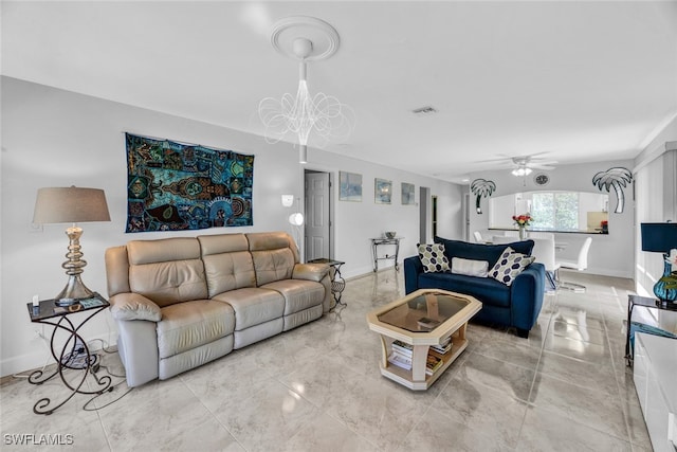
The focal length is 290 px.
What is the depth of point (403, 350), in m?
2.27
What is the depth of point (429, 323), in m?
2.33
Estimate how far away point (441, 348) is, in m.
2.38
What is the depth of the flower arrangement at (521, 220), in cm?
525.4
